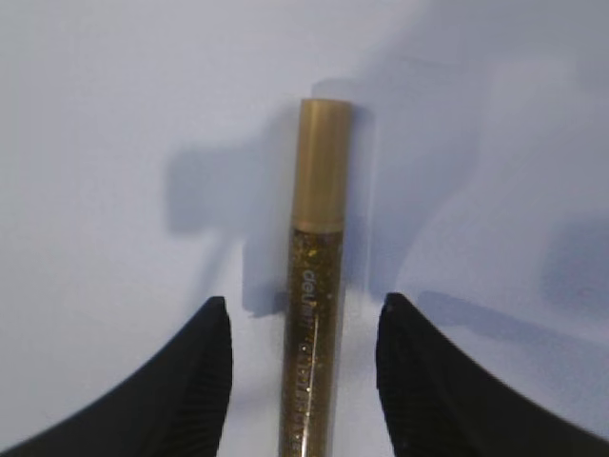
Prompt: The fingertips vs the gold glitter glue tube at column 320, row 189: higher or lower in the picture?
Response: Lower

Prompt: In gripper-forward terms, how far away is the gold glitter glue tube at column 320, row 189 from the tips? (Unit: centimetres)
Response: 0.7 centimetres

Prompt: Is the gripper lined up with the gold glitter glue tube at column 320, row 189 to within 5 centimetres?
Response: Yes

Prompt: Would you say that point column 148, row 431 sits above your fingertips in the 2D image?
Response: No

